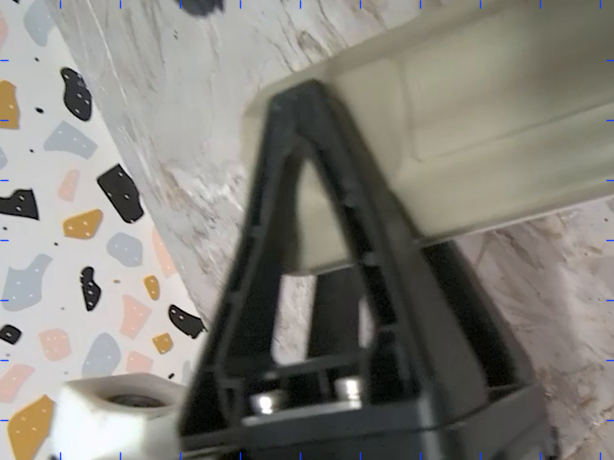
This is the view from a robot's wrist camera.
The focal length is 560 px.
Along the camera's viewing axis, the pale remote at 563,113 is 10.0 cm out.
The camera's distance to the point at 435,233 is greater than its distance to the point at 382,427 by 2.9 cm.
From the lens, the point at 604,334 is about 23.5 cm away.
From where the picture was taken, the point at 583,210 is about 22.2 cm away.
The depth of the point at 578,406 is 26.2 cm.
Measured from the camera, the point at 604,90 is 9.6 cm away.
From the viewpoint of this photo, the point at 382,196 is 12.1 cm away.
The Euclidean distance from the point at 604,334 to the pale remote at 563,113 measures 17.5 cm.
